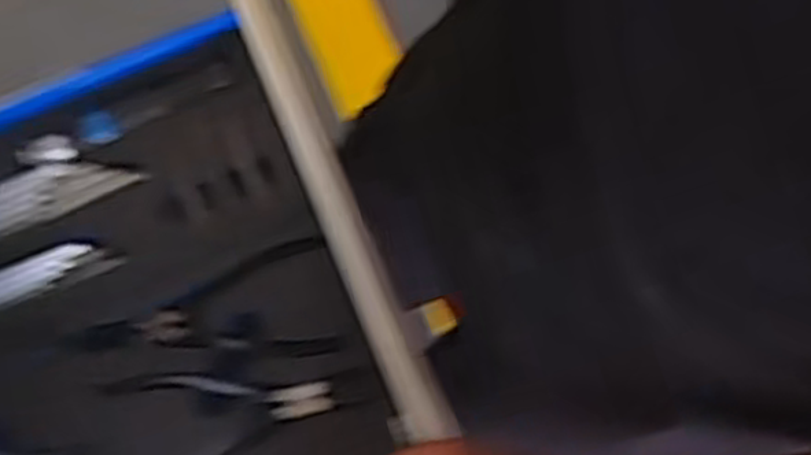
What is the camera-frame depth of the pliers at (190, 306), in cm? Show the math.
Edges: (80, 352), (323, 244)
Real span across the line of sight: about 17.9 cm
Span in the image = sqrt((323 - 80)^2 + (352 - 244)^2) = 266 px
Focal length: about 990 px
Depth = focal length * real span / span in the image = 990 * 17.9 / 266 = 66.6 cm
